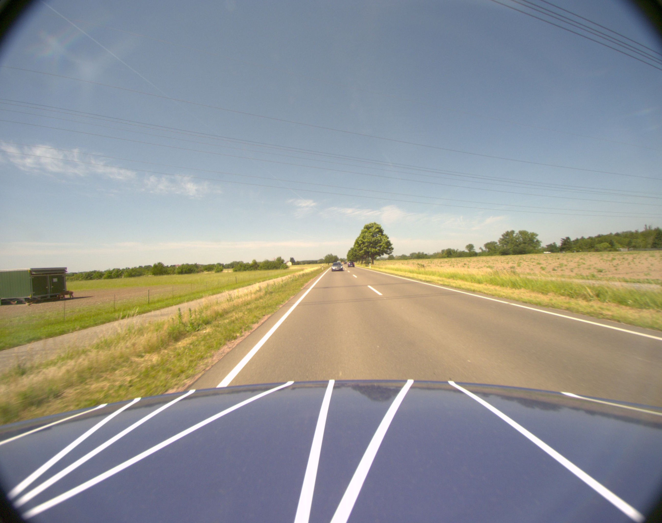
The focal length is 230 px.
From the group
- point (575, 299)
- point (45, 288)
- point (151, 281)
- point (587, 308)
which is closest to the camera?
point (587, 308)

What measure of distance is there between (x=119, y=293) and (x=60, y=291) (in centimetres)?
537

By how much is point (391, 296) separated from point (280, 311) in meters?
5.14

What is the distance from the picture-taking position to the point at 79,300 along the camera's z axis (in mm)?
23908

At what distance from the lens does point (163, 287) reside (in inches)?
1321

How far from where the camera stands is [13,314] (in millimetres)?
16634

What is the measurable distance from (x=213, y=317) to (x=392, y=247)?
2175 inches

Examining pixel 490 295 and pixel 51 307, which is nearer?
pixel 490 295

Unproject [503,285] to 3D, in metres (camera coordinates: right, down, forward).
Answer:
(8.42, 1.08, 11.47)

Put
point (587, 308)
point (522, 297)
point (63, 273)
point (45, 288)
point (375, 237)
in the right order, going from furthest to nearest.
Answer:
point (375, 237) → point (63, 273) → point (45, 288) → point (522, 297) → point (587, 308)

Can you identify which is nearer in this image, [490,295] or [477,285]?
[490,295]

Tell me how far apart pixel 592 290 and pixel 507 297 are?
114 inches

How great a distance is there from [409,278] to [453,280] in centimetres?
434

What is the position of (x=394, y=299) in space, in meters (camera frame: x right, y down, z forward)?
(2.60, 1.49, 9.66)

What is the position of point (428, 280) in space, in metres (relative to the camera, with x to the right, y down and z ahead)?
(6.90, 1.19, 16.71)

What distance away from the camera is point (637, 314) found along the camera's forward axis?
20.3 feet

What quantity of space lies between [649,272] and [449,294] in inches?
949

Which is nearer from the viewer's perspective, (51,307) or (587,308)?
(587,308)

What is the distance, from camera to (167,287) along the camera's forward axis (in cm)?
3371

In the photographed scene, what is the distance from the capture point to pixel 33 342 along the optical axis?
8507 millimetres

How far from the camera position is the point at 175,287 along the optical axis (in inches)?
1328

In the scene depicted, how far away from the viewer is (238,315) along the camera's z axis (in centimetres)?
802

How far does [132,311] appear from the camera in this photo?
14.3m
